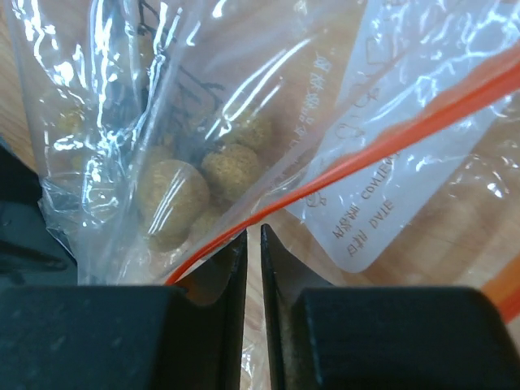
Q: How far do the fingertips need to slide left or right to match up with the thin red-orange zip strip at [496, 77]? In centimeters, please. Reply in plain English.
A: The left/right gap between the gripper fingers and the thin red-orange zip strip at [496, 77] measures 9.9 cm to the right.
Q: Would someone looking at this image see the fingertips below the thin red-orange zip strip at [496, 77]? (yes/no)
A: Yes.
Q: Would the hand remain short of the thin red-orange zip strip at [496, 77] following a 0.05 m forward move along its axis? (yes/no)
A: no
